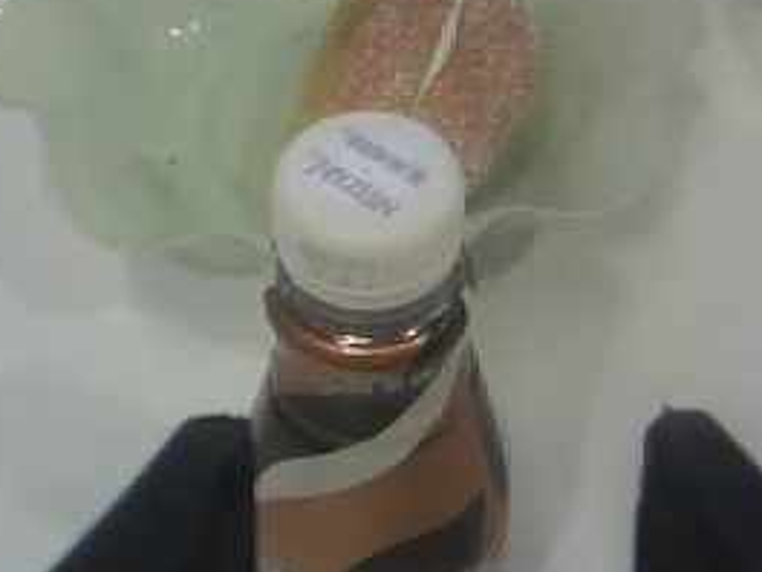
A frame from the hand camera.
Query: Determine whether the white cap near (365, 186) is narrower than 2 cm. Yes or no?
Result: No.
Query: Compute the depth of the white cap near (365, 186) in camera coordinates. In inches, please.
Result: 9.1 in.
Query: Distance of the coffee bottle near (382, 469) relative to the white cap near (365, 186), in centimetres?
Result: 6.2 cm.
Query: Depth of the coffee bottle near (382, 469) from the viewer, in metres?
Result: 0.262 m.
